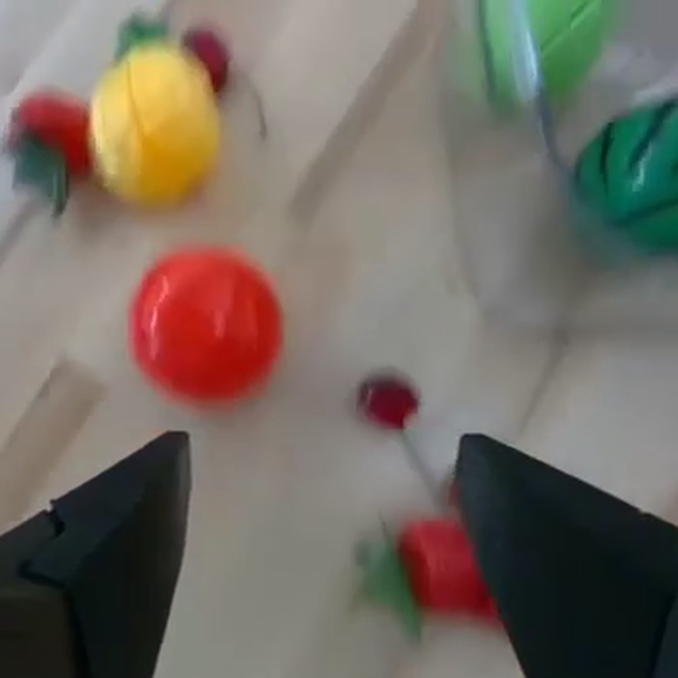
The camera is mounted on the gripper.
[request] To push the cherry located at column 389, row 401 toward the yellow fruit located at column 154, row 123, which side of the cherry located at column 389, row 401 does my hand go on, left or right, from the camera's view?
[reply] Right
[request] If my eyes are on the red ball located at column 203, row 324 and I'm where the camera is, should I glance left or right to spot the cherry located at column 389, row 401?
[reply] Right
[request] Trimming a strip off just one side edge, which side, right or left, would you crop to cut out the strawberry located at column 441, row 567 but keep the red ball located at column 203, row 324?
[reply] Right
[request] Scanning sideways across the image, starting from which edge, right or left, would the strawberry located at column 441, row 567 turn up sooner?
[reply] Right
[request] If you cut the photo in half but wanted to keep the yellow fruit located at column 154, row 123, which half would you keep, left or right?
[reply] Left
